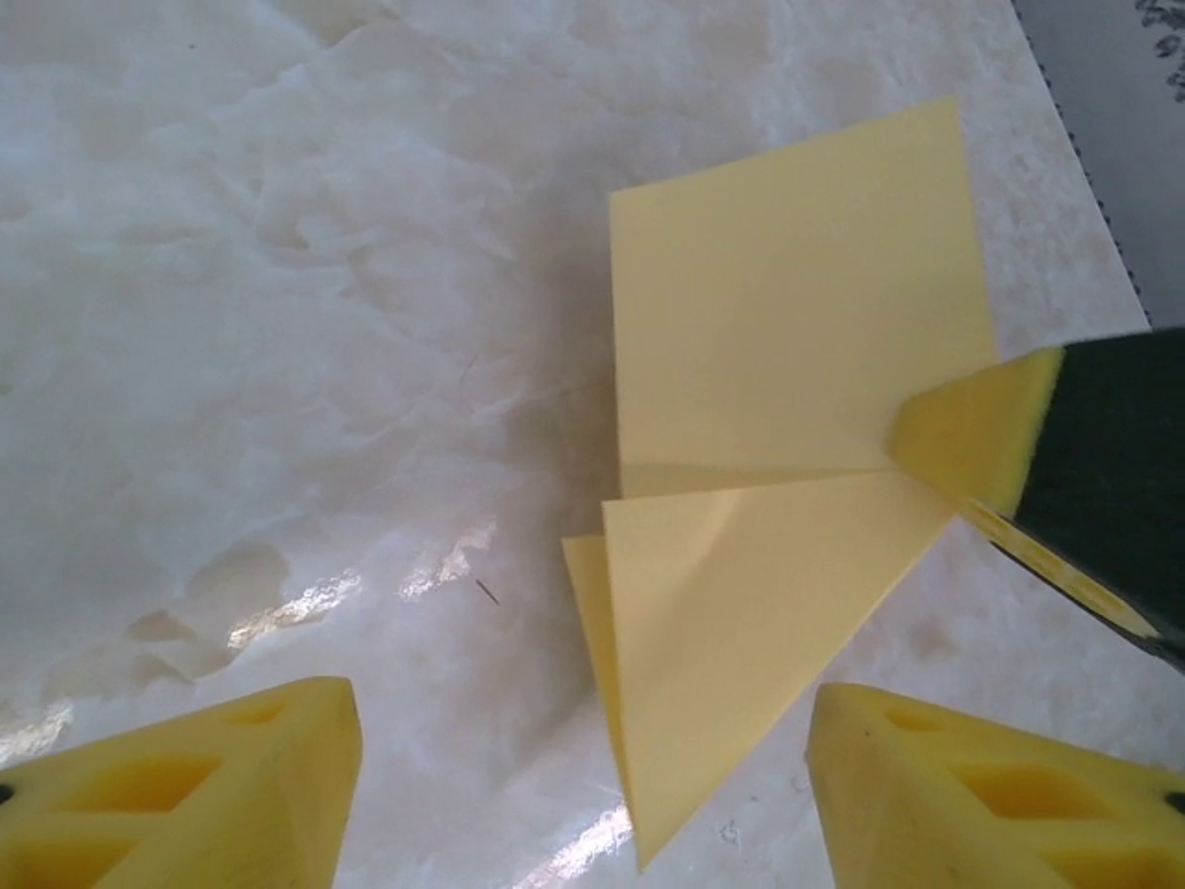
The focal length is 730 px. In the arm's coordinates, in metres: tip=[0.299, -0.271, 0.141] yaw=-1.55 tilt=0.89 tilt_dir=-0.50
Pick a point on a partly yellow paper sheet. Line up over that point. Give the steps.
Partly yellow paper sheet: pixel (800, 287)
Where the gripper would land: (339, 687)
Gap right in the picture ≈ 0.079 m
Gap up in the picture ≈ 0.098 m
Picture right, in the arm's axes = (cos(yaw), sin(yaw)) = (cos(-1.55), sin(-1.55)) = (0.021, -1.000)
Picture up, in the arm's axes = (-sin(yaw), cos(yaw)) = (1.000, 0.021)
Move = gap right × picture right + gap up × picture up = 0.079 × (0.021, -1.000) + 0.098 × (1.000, 0.021) = (0.100, -0.077) m
New position = tip + move = (0.299, -0.271) + (0.100, -0.077) = (0.399, -0.348) m
Distance to move = √(0.100² + (-0.077)²) = 0.126 m
Lined up already (within 0.02 m)? 0.126 ≥ 0.02, so no
